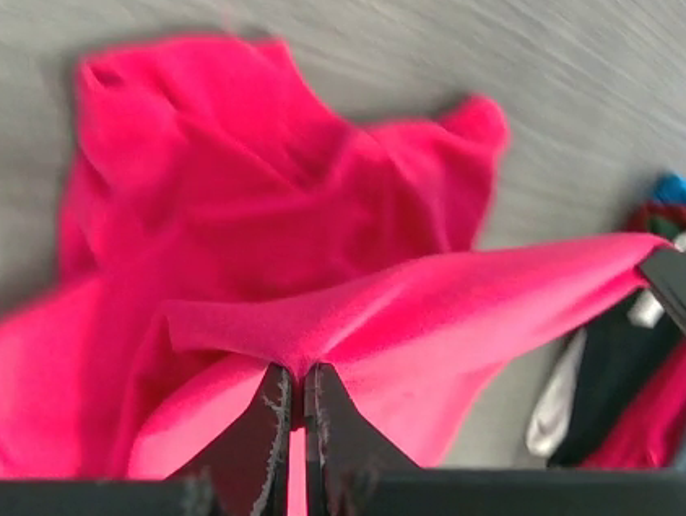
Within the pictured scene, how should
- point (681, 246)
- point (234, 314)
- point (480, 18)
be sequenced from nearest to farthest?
1. point (234, 314)
2. point (480, 18)
3. point (681, 246)

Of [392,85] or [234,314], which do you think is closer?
[234,314]

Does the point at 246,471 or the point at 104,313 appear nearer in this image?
the point at 246,471

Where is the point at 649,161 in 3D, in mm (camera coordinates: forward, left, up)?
(527, -247, 77)

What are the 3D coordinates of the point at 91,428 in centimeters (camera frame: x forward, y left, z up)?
(22.3, 9.0, -6.1)

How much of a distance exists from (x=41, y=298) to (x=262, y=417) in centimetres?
13.6

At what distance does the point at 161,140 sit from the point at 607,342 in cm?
38.7

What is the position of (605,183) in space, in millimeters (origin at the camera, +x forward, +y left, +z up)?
(483, -194, 55)

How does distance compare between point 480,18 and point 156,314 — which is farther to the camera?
point 480,18

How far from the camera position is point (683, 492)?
0.034 meters

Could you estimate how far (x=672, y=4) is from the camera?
474 millimetres

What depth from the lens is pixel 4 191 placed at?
0.192m

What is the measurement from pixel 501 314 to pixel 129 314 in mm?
128

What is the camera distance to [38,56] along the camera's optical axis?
0.621 feet

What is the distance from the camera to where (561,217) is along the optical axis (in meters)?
0.451

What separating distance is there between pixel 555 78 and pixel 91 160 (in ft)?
0.962

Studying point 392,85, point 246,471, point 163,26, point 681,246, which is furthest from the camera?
point 681,246

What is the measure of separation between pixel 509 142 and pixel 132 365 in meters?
0.254

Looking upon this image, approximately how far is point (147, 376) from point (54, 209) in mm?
66

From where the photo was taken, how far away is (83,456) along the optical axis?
0.731ft

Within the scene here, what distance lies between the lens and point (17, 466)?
0.211m

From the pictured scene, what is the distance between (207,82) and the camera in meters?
0.225

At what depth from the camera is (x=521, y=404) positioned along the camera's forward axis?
493mm
